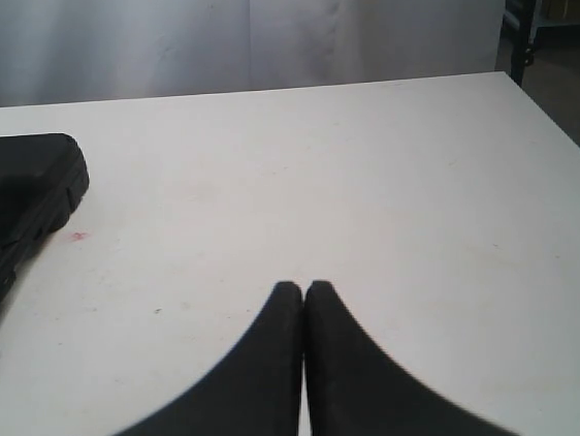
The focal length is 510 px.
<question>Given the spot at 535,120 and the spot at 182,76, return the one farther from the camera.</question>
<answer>the spot at 182,76</answer>
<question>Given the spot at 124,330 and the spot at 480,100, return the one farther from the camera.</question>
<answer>the spot at 480,100</answer>
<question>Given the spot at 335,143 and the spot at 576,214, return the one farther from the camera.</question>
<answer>the spot at 335,143</answer>
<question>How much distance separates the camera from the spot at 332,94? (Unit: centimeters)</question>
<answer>65.1 cm</answer>
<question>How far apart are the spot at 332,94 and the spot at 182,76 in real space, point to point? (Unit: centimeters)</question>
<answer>28.5 cm</answer>
